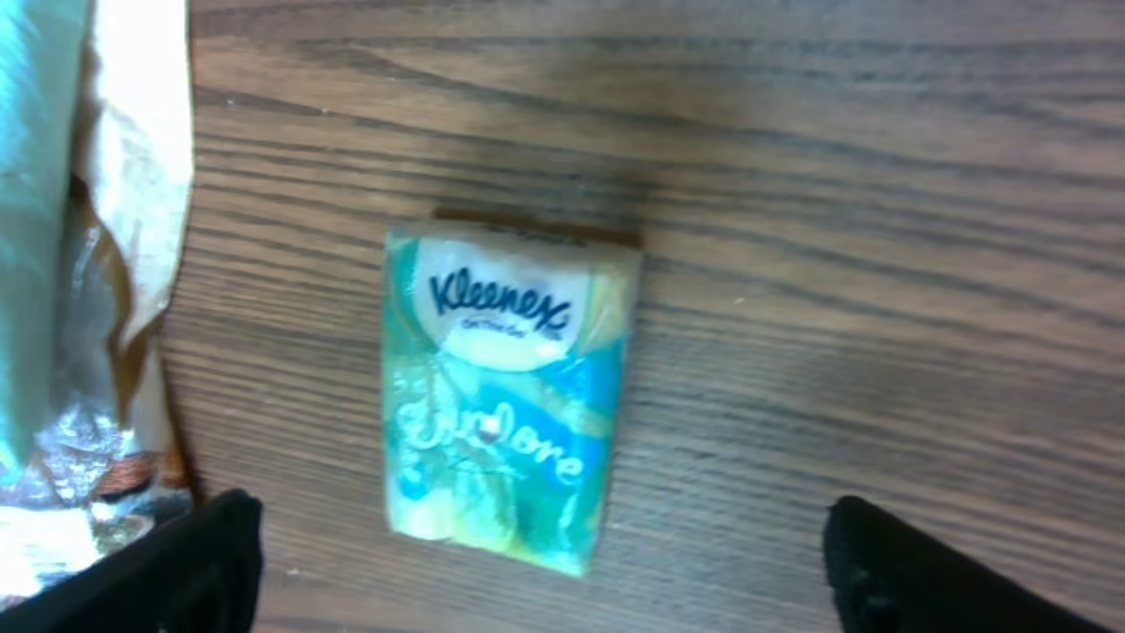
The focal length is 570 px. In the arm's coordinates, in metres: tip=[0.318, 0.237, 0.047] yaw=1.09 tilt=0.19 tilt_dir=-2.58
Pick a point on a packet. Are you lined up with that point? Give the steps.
Packet: at (510, 299)
Spot straight below the gripper: (577, 443)
Offset right in the picture ~ -0.014 m
Offset up in the picture ~ 0.030 m
Picture right, in the arm's axes = (cos(yaw), sin(yaw)) = (cos(1.09), sin(1.09)) = (0.462, 0.887)
Picture up, in the arm's axes = (-sin(yaw), cos(yaw)) = (-0.887, 0.462)
Move = offset right * picture right + offset up * picture up = -0.014 * (0.462, 0.887) + 0.030 * (-0.887, 0.462) = (-0.033, 0.001) m
Goal = tip + move = (0.318, 0.237) + (-0.033, 0.001) = (0.285, 0.238) m
Distance to move = sqrt((-0.033)**2 + 0.001**2) = 0.033 m
Lined up (within 0.02 m)? 0.033 >= 0.02, so no
